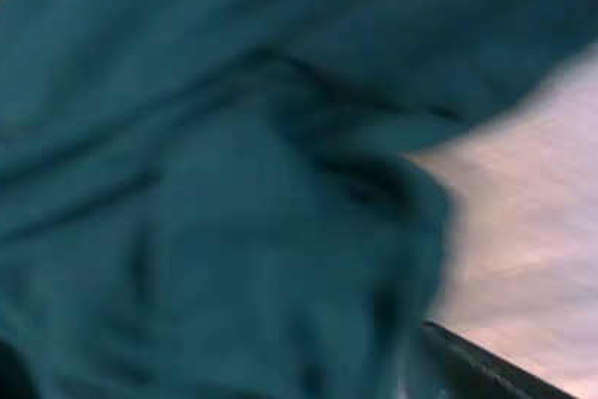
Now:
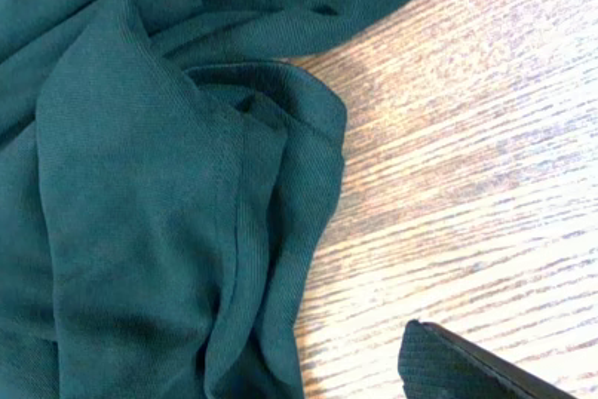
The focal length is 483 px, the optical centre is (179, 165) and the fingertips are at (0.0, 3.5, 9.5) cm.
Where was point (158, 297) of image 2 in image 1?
[263, 374]
